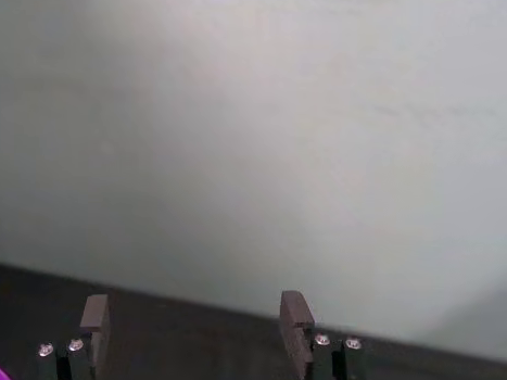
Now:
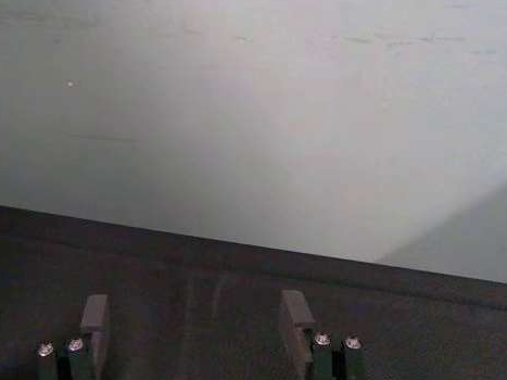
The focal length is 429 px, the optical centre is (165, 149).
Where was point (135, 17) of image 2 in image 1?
[167, 86]
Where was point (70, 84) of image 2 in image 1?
[105, 147]
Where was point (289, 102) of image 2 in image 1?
[318, 166]
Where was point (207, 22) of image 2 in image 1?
[236, 89]
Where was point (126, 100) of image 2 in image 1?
[158, 163]
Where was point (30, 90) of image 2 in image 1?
[68, 153]
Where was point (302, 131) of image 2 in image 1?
[333, 195]
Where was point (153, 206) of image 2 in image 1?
[184, 267]
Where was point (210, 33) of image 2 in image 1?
[238, 100]
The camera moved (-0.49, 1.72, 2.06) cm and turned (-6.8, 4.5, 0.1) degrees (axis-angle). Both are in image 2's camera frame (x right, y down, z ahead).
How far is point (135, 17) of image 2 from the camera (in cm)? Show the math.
In image 1: (167, 86)
Lens distortion: small
Corrected for the turn = (167, 86) rotated by (6.8, -4.5, -0.1) degrees = (133, 33)
Parallax in y = 33 - 17 = 16 px
Pixels from centre = 33 - 149 = -116 px
Depth = (focal length · move down - pixels from centre · move ahead) / parallax = (429 · 1.72 - (-116) · 2.06) / 16 = (737.88 - (-238.96)) / 16 = 976.84 / 16 = 61.1 cm
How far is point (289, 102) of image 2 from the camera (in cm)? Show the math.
In image 1: (318, 166)
Lens distortion: small
Corrected for the turn = (318, 166) rotated by (6.8, -4.5, -0.1) degrees = (281, 115)
Parallax in y = 115 - 102 = 13 px
Pixels from centre = 115 - 149 = -34 px
Depth = (focal length · move down - pixels from centre · move ahead) / parallax = (429 · 1.72 - (-34) · 2.06) / 13 = (737.88 - (-70.04)) / 13 = 807.92 / 13 = 62.1 cm
